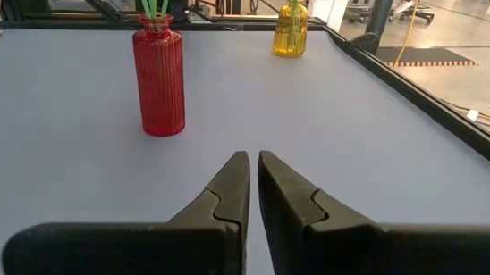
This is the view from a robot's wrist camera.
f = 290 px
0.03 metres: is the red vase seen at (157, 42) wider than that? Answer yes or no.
yes
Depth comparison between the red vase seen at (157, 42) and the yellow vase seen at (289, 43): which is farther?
the yellow vase
